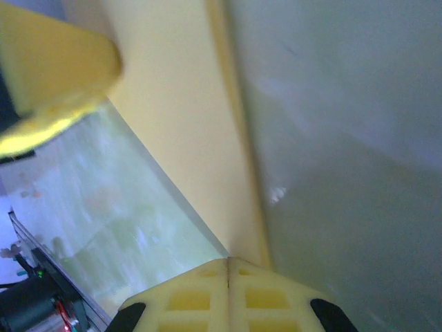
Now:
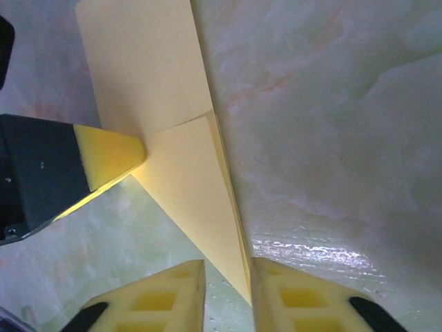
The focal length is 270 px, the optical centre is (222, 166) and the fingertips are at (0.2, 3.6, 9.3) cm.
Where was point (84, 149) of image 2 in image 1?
[2, 45]
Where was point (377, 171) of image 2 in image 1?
out of view
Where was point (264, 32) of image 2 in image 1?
out of view
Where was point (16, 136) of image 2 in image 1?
out of view
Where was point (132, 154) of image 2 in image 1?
[91, 60]
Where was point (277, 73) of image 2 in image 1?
out of view
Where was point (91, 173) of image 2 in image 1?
[14, 83]
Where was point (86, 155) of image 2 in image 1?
[4, 54]
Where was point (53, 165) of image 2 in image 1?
out of view
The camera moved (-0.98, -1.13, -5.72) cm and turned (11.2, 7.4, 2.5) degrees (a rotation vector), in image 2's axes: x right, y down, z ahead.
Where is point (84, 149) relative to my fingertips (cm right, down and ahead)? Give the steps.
Match in image 1: (2, 45)
Lens distortion: small
Corrected for the turn = (2, 45) rotated by (-11.2, -7.4, -2.5) degrees = (-50, 104)
Parallax in x = -50 - 84 = -134 px
Pixels from centre = -50 - 222 = -272 px
Depth = (focal length × move right - pixels from centre × move ahead) / parallax = (270 × (-0.98) - (-272) × (-5.72)) / (-134) = (-264.6 - 1555.84) / (-134) = -1820.44 / (-134) = 13.6 cm
Right of the camera = (x - centre x) × depth / focal length = (84 - 222) × 13.6 / 270 = -7.0 cm
Down from the camera = (y - centre y) × depth / focal length = (149 - 166) × 13.6 / 270 = -0.9 cm
From the fingertips = (right, down, depth) - fingertips = (-7.0, -0.9, 13.6) - (0.2, 3.6, 9.3) = (-7.2, -4.5, 4.3) cm
Would closing now pinch that exact spot? no
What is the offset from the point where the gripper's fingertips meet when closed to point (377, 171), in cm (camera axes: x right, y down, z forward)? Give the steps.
Match in image 1: out of view, so can't triangulate
Estimated depth ≈ 9.7 cm
Right of the camera = (x - centre x) × depth / focal length = (377 - 222) × 9.7 / 270 = 5.6 cm
Down from the camera = (y - centre y) × depth / focal length = (171 - 166) × 9.7 / 270 = 0.2 cm
From the fingertips = (right, down, depth) - fingertips = (5.6, 0.2, 9.7) - (0.2, 3.6, 9.3) = (5.4, -3.4, 0.4) cm
Would closing now pinch that exact spot? no
